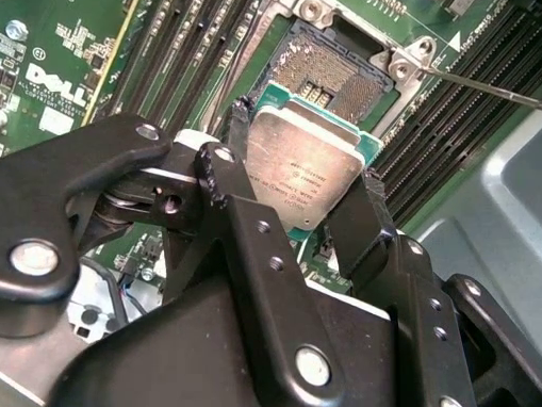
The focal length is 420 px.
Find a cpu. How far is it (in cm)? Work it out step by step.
Pixel: (302, 171)
Opposite edges: (252, 120), (342, 194)
Size in the image = √((342 − 252)² + (194 − 120)²) = 117 px
Physical size ≈ 4.0 cm
Distance from the camera = focal length × physical size ÷ size in the image = 420 × 4.0 ÷ 117 = 14.4 cm
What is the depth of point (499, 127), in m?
0.195
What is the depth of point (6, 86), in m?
0.182
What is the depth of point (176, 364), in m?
0.060
